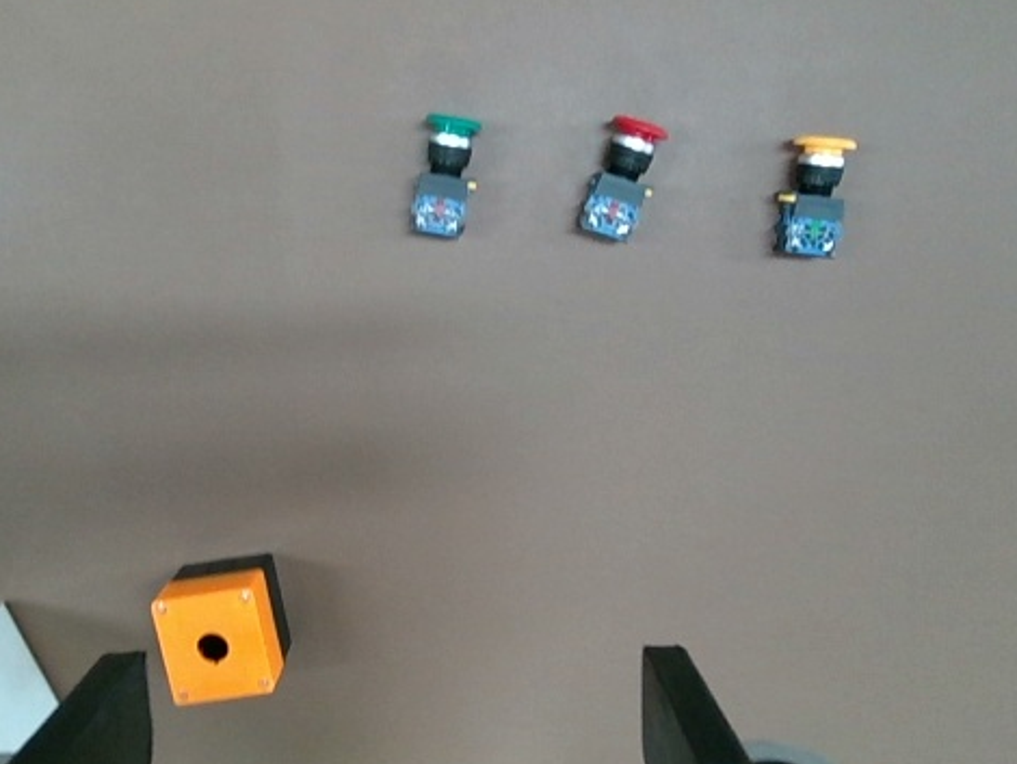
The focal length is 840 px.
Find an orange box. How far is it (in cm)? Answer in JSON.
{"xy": [217, 630], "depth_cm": 56.7}
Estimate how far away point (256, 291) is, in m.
0.59
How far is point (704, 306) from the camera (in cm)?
58.6
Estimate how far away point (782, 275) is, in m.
0.58
